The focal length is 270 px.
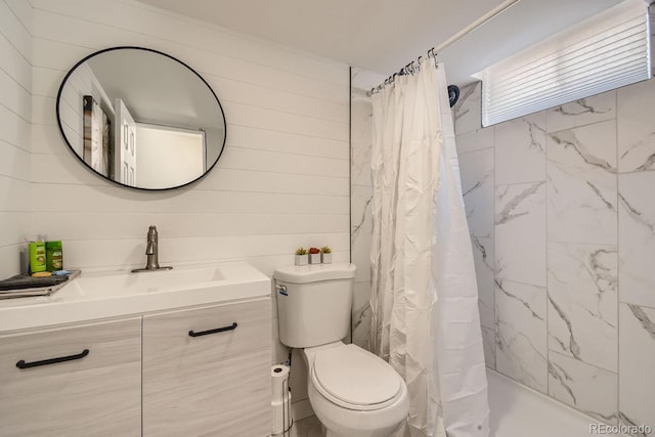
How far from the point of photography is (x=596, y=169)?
1550mm

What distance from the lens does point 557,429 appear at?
1.53 metres

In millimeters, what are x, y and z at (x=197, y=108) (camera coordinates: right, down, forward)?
(-710, -596, 1481)

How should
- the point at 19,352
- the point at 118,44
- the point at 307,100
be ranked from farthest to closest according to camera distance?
the point at 307,100 → the point at 118,44 → the point at 19,352

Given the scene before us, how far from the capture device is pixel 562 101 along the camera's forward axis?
1714 mm

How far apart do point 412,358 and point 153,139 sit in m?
1.77

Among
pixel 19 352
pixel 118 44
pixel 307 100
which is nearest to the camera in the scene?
pixel 19 352

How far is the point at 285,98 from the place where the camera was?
5.69 feet

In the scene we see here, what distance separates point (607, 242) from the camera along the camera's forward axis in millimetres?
1505

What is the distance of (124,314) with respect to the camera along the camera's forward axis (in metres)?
0.90

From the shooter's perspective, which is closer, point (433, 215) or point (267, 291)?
point (267, 291)

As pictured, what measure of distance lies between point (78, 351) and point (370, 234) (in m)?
1.62

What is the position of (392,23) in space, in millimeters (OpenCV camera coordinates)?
(364, -1094, 1524)

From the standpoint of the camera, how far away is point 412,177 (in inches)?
57.9

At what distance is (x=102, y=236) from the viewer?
1.29 metres

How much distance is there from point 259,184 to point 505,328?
201cm

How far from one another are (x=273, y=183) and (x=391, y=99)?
35.3 inches

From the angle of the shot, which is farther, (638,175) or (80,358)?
(638,175)

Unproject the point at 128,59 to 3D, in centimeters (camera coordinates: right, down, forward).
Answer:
(-98, -78, 133)

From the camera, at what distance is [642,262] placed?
1385 mm

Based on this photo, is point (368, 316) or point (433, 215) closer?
point (433, 215)

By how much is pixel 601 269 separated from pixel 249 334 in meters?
1.91

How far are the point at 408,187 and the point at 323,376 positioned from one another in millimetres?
1046
